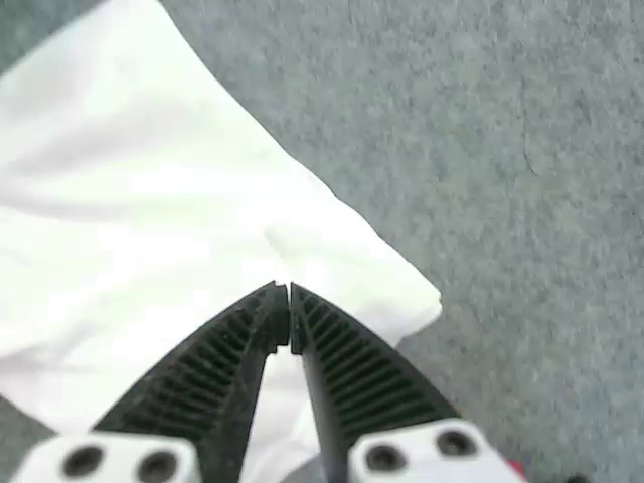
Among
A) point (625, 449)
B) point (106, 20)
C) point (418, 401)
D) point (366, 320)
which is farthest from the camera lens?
point (625, 449)

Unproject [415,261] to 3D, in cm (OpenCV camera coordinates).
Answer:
(4.9, 1.2, 22.6)

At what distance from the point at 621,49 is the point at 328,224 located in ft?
0.64

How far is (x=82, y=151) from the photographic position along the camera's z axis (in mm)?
186

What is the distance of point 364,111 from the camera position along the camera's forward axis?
216 mm

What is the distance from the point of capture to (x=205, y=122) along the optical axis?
0.649 ft

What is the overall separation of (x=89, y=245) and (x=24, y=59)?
0.08 metres

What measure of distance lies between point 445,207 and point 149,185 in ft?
0.46

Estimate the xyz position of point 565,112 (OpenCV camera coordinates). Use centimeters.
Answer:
(13.2, -6.7, 24.4)

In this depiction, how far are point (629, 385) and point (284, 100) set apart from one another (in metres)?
0.25

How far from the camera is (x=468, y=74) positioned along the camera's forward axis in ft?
0.75

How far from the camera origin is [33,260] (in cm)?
18.3

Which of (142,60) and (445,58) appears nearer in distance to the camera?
(142,60)

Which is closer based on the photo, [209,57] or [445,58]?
[209,57]

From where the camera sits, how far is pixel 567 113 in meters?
0.24

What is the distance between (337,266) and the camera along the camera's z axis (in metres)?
0.21

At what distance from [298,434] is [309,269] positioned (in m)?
0.08

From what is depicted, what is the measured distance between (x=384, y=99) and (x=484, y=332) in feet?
0.42

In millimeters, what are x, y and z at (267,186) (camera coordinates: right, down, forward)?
(-22, -23, 206)

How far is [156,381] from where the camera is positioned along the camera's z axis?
9.2 centimetres

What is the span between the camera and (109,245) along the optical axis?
19.0 cm

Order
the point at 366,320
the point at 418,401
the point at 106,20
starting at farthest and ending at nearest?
the point at 366,320, the point at 106,20, the point at 418,401

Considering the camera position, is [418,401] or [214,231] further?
[214,231]
